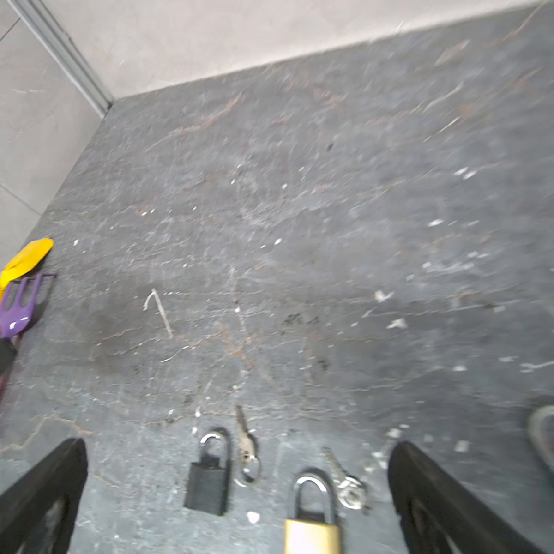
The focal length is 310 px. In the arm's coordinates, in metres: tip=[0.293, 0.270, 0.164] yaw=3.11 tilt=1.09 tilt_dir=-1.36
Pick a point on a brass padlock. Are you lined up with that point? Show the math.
Brass padlock: at (309, 537)
Where the gripper would land, going straight down: (326, 472)
Offset right in the image ≈ -0.015 m
Offset up in the image ≈ -0.033 m
Image right, in the arm's axes = (cos(yaw), sin(yaw)) = (cos(3.11), sin(3.11)) = (-1.000, 0.032)
Image up, in the arm's axes = (-sin(yaw), cos(yaw)) = (-0.032, -1.000)
Move = offset right * image right + offset up * image up = -0.015 * (-1.000, 0.032) + (-0.033) * (-0.032, -1.000) = (0.016, 0.033) m
Goal = tip + move = (0.293, 0.270) + (0.016, 0.033) = (0.309, 0.303) m
Length of the move = sqrt(0.016^2 + 0.033^2) = 0.037 m
Lined up (within 0.02 m)? 0.037 >= 0.02, so no
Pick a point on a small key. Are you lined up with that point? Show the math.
Small key: at (352, 491)
Where the gripper would land, going straight down: (326, 472)
Offset right in the image ≈ 0.014 m
Offset up in the image ≈ -0.011 m
Image right, in the arm's axes = (cos(yaw), sin(yaw)) = (cos(3.11), sin(3.11)) = (-1.000, 0.032)
Image up, in the arm's axes = (-sin(yaw), cos(yaw)) = (-0.032, -1.000)
Move = offset right * image right + offset up * image up = 0.014 * (-1.000, 0.032) + (-0.011) * (-0.032, -1.000) = (-0.014, 0.011) m
Goal = tip + move = (0.293, 0.270) + (-0.014, 0.011) = (0.279, 0.281) m
Length of the move = sqrt((-0.014)^2 + 0.011^2) = 0.018 m
Lined up (within 0.02 m)? 0.018 < 0.02, so yes
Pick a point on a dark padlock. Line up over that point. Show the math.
Dark padlock: at (210, 474)
Where the gripper would land, going straight down: (326, 472)
Offset right in the image ≈ -0.088 m
Offset up in the image ≈ 0.000 m
Image right, in the arm's axes = (cos(yaw), sin(yaw)) = (cos(3.11), sin(3.11)) = (-1.000, 0.032)
Image up, in the arm's axes = (-sin(yaw), cos(yaw)) = (-0.032, -1.000)
Move = offset right * image right + offset up * image up = -0.088 * (-1.000, 0.032) + 0.000 * (-0.032, -1.000) = (0.088, -0.003) m
Goal = tip + move = (0.293, 0.270) + (0.088, -0.003) = (0.381, 0.267) m
Length of the move = sqrt(0.088^2 + (-0.003)^2) = 0.088 m
Lined up before moving (within 0.02 m)? 0.088 >= 0.02, so no
